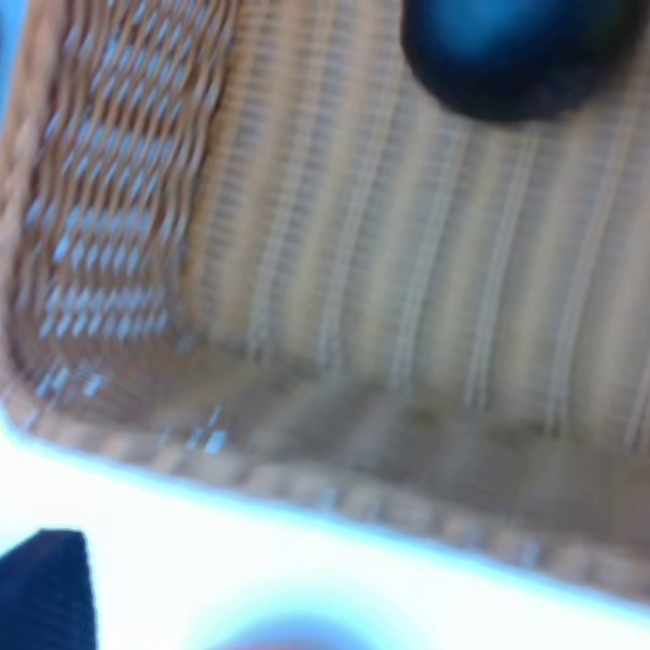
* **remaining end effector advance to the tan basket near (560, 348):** 13 cm
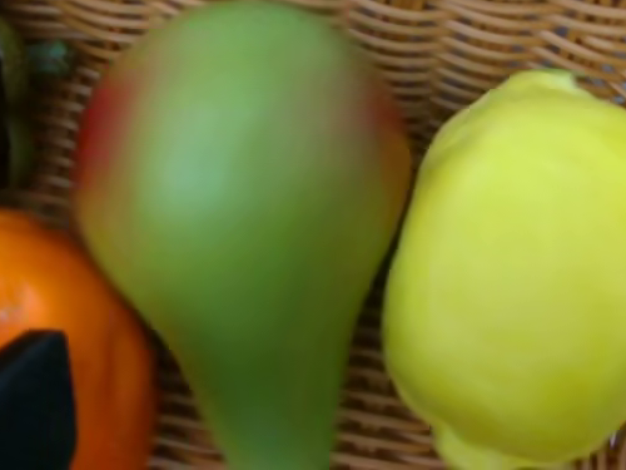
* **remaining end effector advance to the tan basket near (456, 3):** 7 cm
